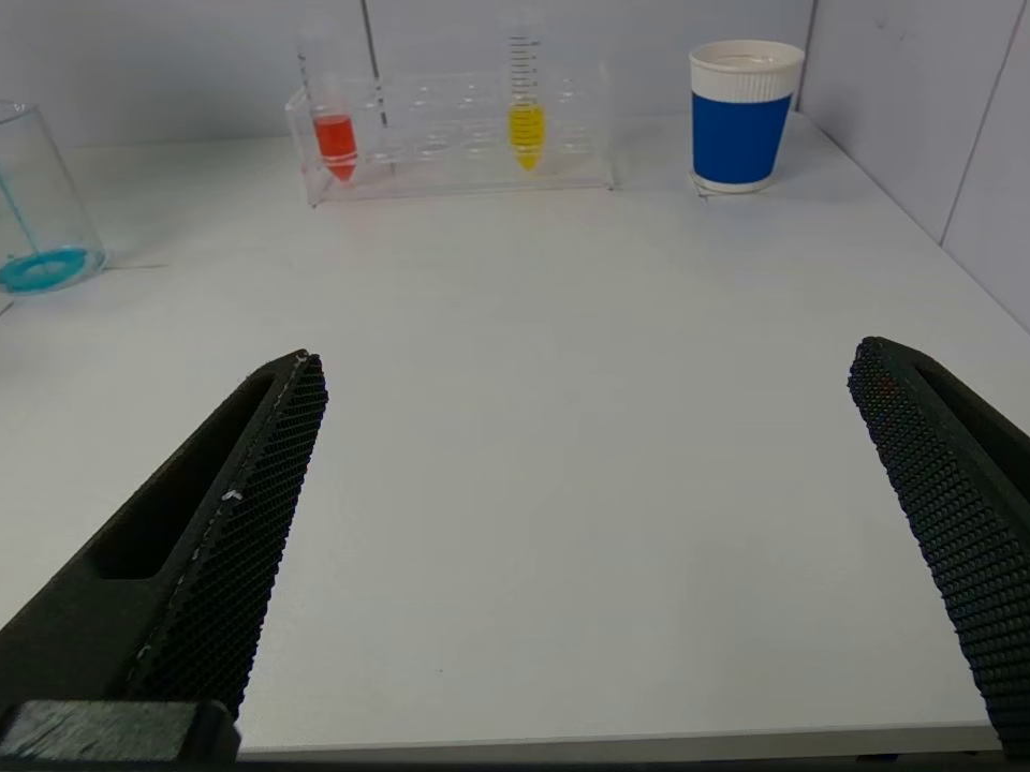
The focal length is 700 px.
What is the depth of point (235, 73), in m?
0.643
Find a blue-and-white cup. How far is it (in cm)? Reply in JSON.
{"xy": [746, 71], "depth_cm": 45.5}
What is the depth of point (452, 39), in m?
0.628
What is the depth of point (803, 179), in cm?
53.9
